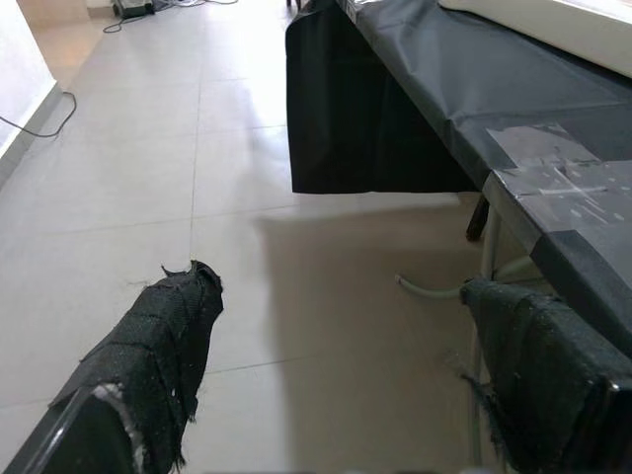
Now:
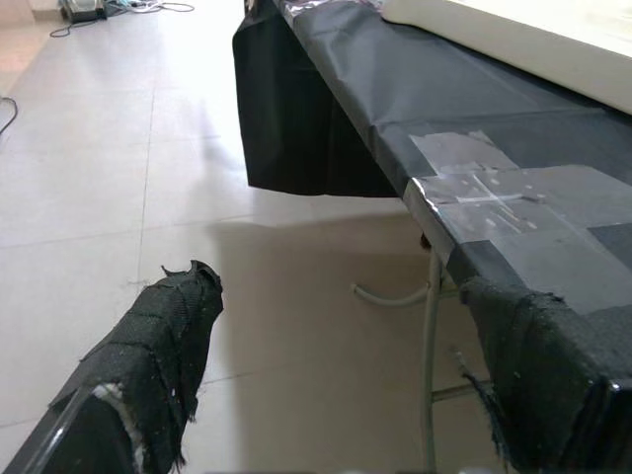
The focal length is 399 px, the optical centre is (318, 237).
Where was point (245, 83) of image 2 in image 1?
[297, 76]
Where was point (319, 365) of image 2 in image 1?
[363, 354]
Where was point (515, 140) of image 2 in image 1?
[594, 133]
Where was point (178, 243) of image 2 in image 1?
[226, 231]
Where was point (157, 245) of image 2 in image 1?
[206, 233]
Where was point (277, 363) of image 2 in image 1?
[322, 350]
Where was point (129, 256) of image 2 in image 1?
[181, 242]
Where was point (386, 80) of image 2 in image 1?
[456, 74]
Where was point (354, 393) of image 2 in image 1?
[397, 382]
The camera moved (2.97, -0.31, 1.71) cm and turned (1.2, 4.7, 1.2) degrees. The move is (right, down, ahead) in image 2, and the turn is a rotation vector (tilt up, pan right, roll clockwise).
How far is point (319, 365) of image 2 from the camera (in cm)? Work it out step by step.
Same point in image 1: (363, 354)
Lens distortion: small
Corrected for the turn = (363, 354) rotated by (-1.2, -4.7, -1.2) degrees = (333, 362)
Disparity in x = 333 - 319 = 14 px
Pixels from centre = 333 - 318 = 15 px
Depth = (focal length * move right - pixels from centre * move ahead) / disparity = (399 * 2.97 - 15 * 1.71) / 14 = (1185.03 - 25.65) / 14 = 1159.38 / 14 = 82.8 cm
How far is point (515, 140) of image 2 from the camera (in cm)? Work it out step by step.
Same point in image 1: (594, 133)
Lens distortion: small
Corrected for the turn = (594, 133) rotated by (-1.2, -4.7, -1.2) degrees = (545, 142)
Disparity in x = 545 - 515 = 30 px
Pixels from centre = 545 - 318 = 227 px
Depth = (focal length * move right - pixels from centre * move ahead) / disparity = (399 * 2.97 - 227 * 1.71) / 30 = (1185.03 - 388.17) / 30 = 796.86 / 30 = 26.6 cm
